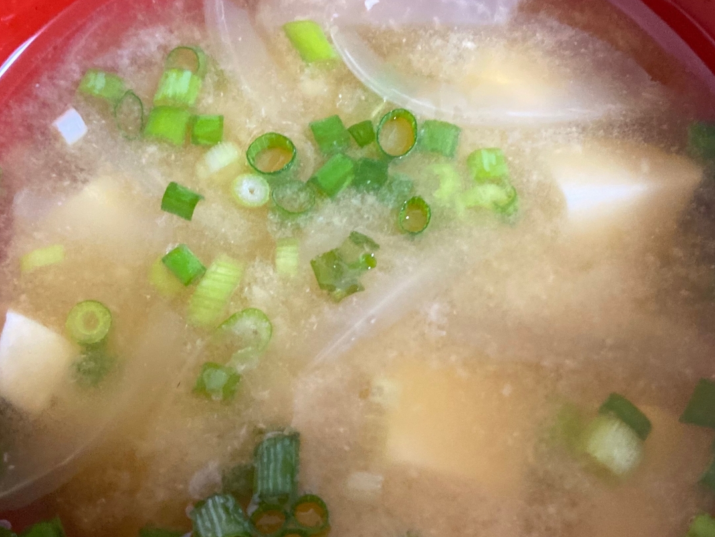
Give me the depth of the white tofu piece at (622, 188). Roughly is fine. Tell me briefly.
=> About 11 centimetres.
Could you estimate how far the sliced onion at (508, 98) is from the camera? Roughly is fine. Tell me briefly.
=> Looks like 11 centimetres.
How far away from the viewer does the spot at (290, 32) sit? Roughly is fine. Answer in a sentence.
=> That's 11 centimetres.
So how far away from us is the spot at (185, 508) in this picture? Roughly is fine. Tell me briefly.
=> Depth: 10 centimetres.
The spot at (694, 280) — depth? Roughly is fine. Answer in a sentence.
=> It's roughly 11 centimetres from the lens.
What depth does the camera see the spot at (382, 59) at? Roughly is fine. Tell me briefly.
=> Roughly 11 centimetres from the viewpoint.
